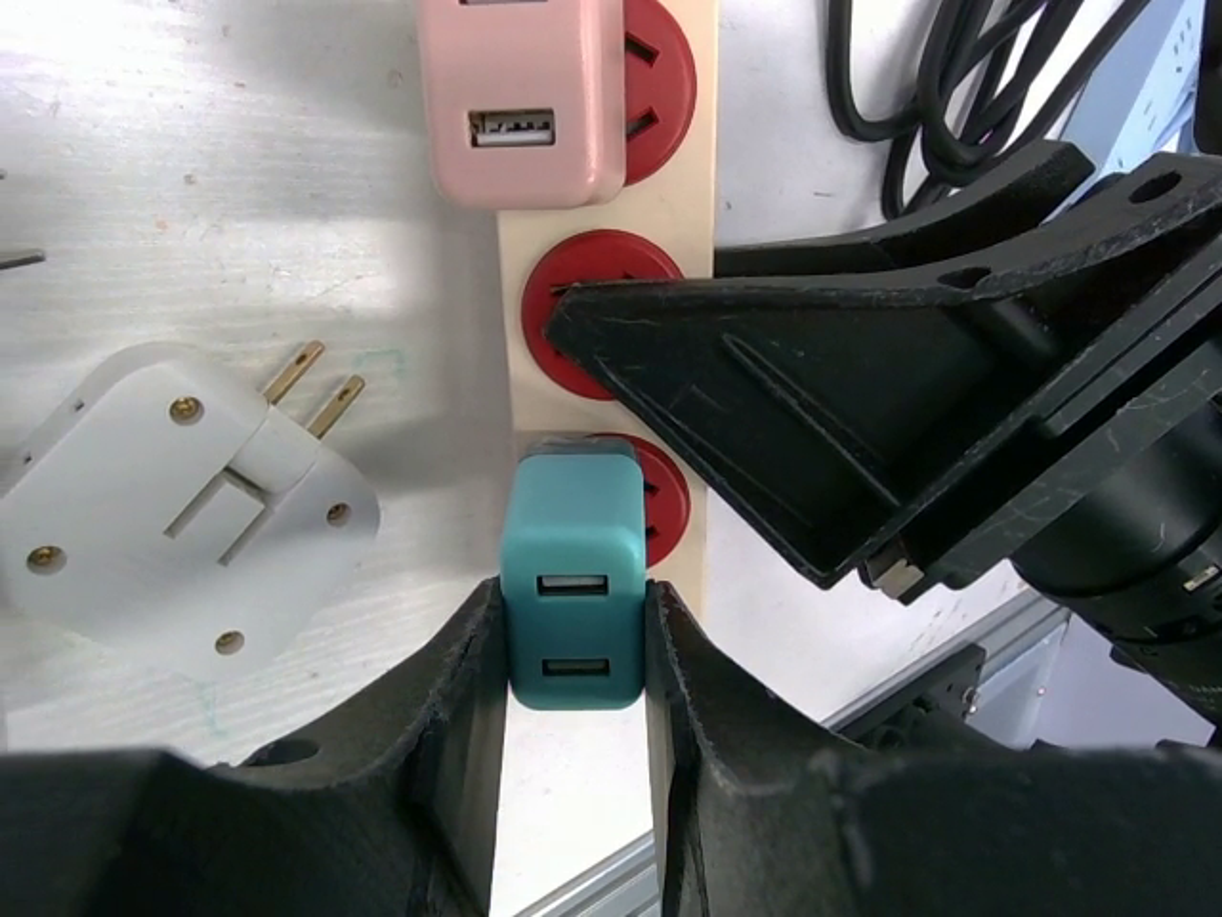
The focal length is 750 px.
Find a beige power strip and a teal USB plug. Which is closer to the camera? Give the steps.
Beige power strip: at (669, 209), depth ~ 15.2 cm
Teal USB plug: at (575, 520), depth ~ 13.0 cm
Compare the depths: 13.0 < 15.2
Answer: teal USB plug
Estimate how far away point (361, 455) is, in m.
0.184
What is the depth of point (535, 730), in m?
0.261
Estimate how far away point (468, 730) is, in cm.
9.1
